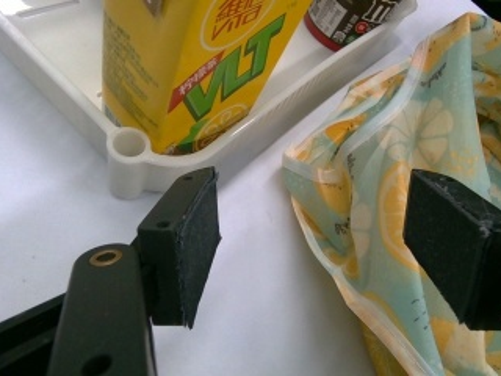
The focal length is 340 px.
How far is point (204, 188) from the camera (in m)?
0.09
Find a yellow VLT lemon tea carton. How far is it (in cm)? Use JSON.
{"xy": [191, 50], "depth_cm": 10.6}
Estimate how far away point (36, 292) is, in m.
0.14
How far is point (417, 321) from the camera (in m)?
0.12
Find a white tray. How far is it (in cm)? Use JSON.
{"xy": [44, 32], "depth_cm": 18.6}
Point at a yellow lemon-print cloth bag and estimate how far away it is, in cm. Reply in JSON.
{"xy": [406, 116], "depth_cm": 16.4}
